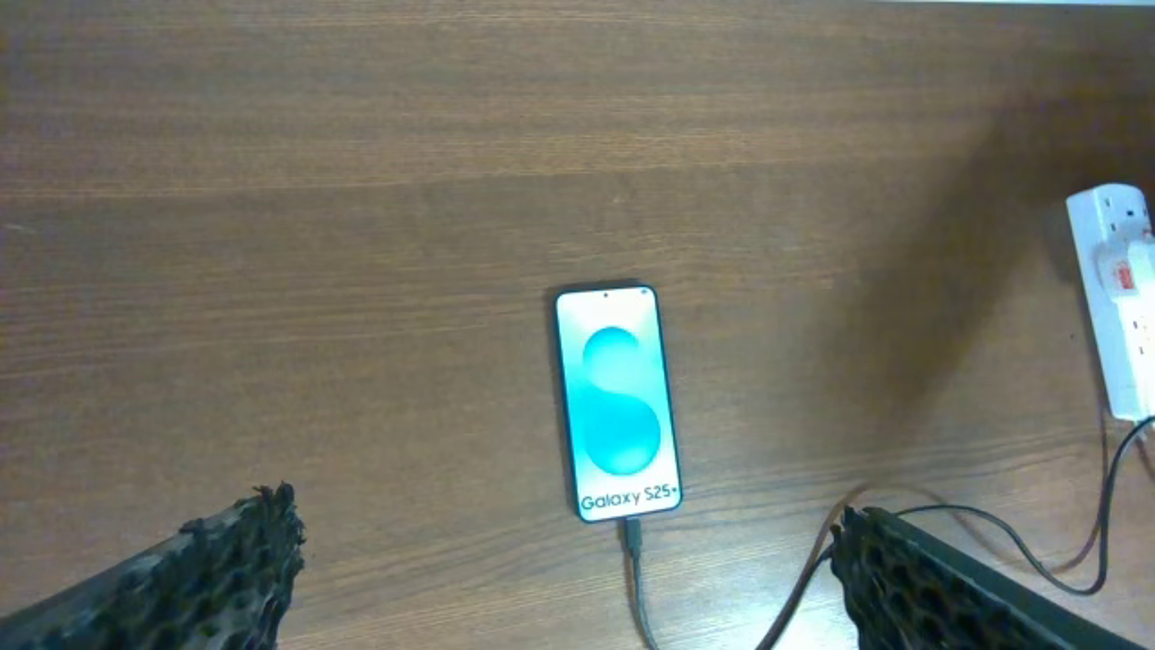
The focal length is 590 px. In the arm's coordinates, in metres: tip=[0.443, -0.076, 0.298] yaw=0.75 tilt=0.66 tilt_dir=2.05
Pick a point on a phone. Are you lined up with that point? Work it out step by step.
Phone: at (616, 385)
Where the gripper would land if lowered vertically: (480, 455)
Error right in the picture ≈ 0.091 m
Error up in the picture ≈ 0.049 m
Picture right, in the arm's axes = (cos(yaw), sin(yaw)) = (cos(0.75), sin(0.75)) = (0.732, 0.682)
Picture up, in the arm's axes = (-sin(yaw), cos(yaw)) = (-0.682, 0.732)
Move = error right × picture right + error up × picture up = 0.091 × (0.732, 0.682) + 0.049 × (-0.682, 0.732) = (0.033, 0.098) m
Target = tip + move = (0.443, -0.076) + (0.033, 0.098) = (0.476, 0.022) m
Length of the move = √(0.033² + 0.098²) = 0.103 m
Lined up (within 0.02 m)? 0.103 ≥ 0.02, so no
